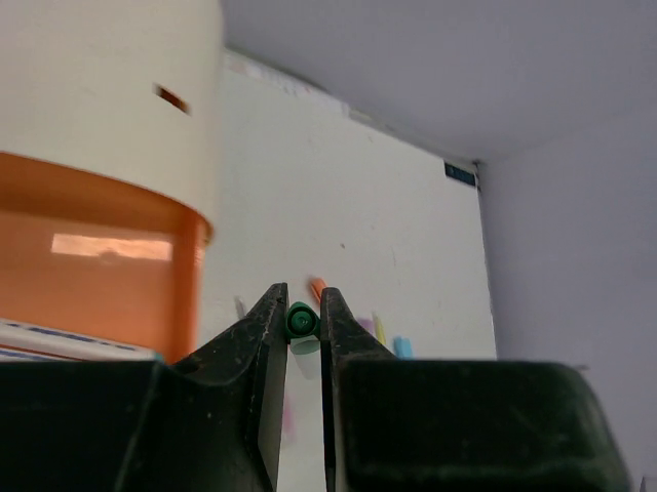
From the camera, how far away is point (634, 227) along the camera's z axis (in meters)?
0.686

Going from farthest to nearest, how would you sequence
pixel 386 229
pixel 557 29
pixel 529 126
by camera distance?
pixel 529 126
pixel 386 229
pixel 557 29

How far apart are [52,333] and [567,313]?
0.816 m

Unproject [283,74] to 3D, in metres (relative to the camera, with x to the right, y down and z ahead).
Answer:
(-0.055, -0.262, 0.599)

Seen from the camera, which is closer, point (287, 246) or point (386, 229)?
point (287, 246)

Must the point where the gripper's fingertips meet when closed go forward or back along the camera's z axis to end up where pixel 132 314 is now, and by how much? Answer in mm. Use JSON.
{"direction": "forward", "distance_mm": 94}

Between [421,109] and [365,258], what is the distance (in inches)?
11.46

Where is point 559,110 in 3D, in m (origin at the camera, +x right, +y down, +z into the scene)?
(0.424, -0.248, 0.706)

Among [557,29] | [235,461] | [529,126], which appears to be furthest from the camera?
[529,126]

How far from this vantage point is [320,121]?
62.0 cm

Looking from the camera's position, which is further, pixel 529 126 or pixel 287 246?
pixel 529 126

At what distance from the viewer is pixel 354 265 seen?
0.604m

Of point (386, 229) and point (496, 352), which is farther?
point (496, 352)

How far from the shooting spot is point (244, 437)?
0.251 feet

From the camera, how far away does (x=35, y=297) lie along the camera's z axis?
8.49 inches

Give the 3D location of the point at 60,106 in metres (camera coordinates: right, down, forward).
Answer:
(-0.113, -0.062, 0.173)

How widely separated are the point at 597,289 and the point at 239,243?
645mm

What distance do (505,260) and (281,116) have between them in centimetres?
57.4

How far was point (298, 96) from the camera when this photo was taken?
0.605m

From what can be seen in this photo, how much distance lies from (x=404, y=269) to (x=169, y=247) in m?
0.476

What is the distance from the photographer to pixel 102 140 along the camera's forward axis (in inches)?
7.16

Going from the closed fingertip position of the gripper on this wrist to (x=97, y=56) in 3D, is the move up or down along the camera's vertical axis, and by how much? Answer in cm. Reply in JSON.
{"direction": "up", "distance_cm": 10.8}

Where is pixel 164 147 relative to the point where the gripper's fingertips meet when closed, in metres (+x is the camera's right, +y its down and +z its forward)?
(-0.076, -0.070, 0.059)

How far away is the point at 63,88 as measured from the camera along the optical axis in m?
0.175

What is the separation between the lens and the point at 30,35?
171mm

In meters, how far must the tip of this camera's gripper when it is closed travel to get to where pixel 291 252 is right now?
0.391

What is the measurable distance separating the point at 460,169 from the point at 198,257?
28.26 inches
